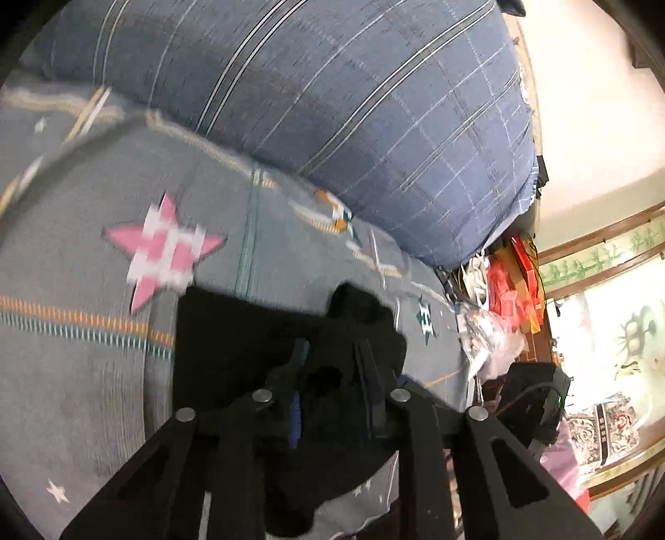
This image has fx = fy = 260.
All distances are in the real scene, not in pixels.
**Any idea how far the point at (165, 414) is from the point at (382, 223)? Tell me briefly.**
Close to 0.455 metres.

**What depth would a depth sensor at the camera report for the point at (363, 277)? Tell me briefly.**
0.342 metres or so.

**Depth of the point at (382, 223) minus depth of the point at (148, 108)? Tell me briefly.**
by 0.310 metres

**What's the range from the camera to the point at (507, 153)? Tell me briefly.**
Close to 0.410 metres.

